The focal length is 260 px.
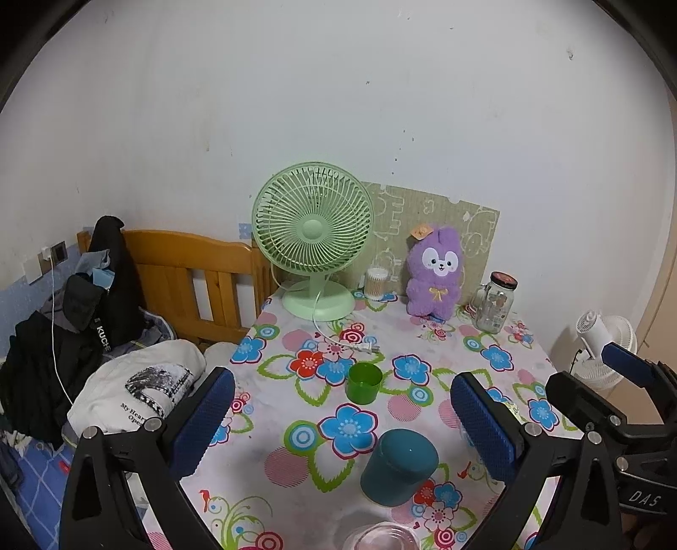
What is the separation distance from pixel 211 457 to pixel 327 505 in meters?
0.158

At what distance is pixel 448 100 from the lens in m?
0.454

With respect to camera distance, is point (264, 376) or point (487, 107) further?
point (487, 107)

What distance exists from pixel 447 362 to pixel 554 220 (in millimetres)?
554

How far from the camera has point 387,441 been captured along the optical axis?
21.2 cm

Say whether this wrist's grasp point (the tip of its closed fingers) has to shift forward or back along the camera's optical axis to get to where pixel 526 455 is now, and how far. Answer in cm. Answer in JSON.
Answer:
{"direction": "back", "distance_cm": 7.9}

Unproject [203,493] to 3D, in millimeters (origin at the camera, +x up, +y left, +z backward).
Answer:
(-236, 164, -210)

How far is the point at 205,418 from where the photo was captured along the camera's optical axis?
79 mm

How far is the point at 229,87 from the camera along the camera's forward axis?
1.528ft

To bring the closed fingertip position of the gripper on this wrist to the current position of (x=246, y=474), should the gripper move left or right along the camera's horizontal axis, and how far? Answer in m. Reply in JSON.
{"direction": "left", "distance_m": 0.116}

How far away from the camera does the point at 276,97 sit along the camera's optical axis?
0.483 metres

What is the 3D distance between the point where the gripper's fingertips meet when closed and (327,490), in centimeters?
22.9

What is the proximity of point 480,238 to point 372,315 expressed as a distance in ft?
1.176

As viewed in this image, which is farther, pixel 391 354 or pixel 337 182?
pixel 391 354

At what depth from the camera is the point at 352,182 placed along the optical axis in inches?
16.02

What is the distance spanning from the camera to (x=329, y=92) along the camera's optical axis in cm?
47.5

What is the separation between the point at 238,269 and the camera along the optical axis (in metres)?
0.669

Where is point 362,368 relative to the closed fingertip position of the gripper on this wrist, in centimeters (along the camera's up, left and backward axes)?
(-7.9, -3.3, -26.4)

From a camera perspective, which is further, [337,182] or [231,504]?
[337,182]

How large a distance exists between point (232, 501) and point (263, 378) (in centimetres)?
21.3

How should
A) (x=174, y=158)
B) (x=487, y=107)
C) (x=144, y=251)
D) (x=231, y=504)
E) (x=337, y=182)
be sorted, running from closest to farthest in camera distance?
(x=231, y=504), (x=337, y=182), (x=487, y=107), (x=174, y=158), (x=144, y=251)

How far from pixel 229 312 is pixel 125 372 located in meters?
0.382

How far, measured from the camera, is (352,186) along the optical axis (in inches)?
16.08

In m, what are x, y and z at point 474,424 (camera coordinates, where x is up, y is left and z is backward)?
(-0.051, -0.052, -0.083)

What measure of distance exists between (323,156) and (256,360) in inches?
18.66

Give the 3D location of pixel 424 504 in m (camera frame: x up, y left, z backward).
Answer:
(-0.254, -0.101, -0.229)

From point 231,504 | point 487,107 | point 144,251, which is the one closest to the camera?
point 231,504
